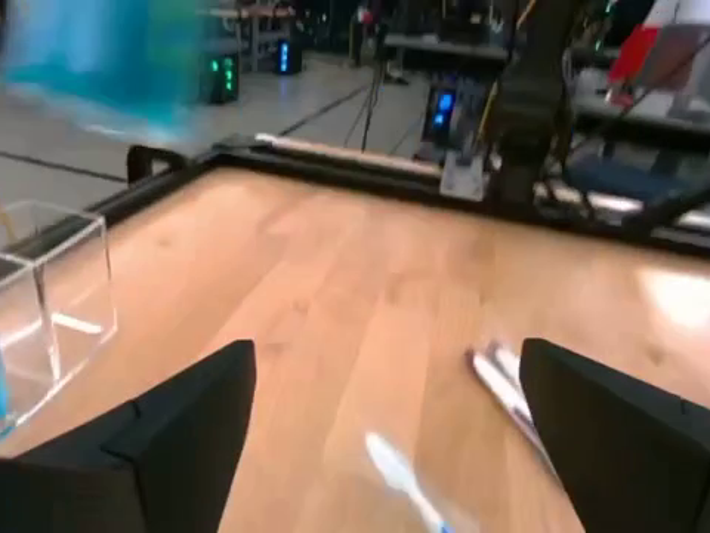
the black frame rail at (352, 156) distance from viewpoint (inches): 27
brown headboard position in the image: not in view
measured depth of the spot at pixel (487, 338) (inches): 14
